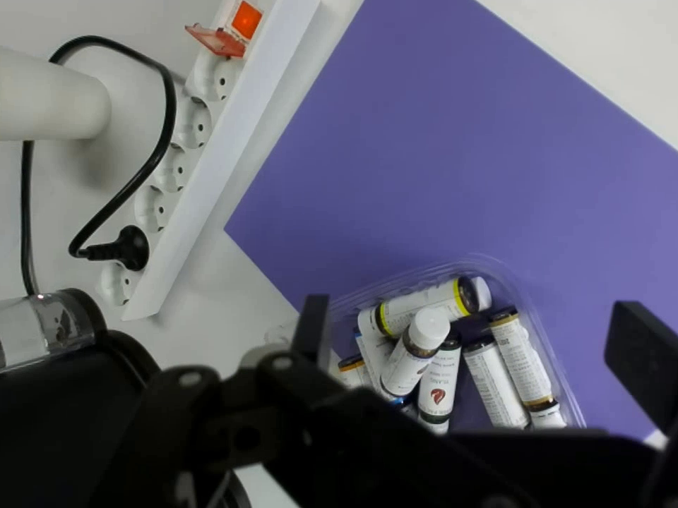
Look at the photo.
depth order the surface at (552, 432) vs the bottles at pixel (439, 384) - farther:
the bottles at pixel (439, 384)
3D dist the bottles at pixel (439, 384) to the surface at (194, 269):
25 centimeters
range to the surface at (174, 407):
10 centimeters
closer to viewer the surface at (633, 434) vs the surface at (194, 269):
the surface at (633, 434)
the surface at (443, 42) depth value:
34 centimeters
